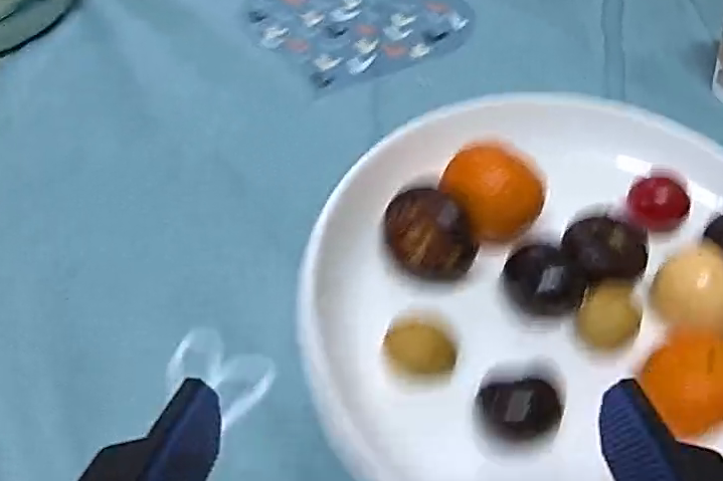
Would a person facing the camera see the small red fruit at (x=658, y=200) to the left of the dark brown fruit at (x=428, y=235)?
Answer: yes
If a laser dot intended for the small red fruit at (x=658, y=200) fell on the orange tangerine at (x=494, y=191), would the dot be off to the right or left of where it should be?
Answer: left
